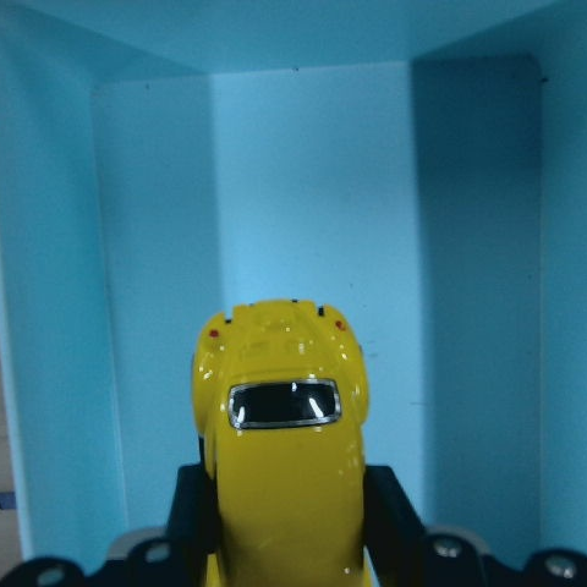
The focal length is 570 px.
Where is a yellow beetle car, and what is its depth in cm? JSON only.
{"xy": [280, 385], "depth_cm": 13.3}
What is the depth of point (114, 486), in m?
0.291
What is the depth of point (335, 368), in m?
0.138
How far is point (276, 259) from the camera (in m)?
0.284
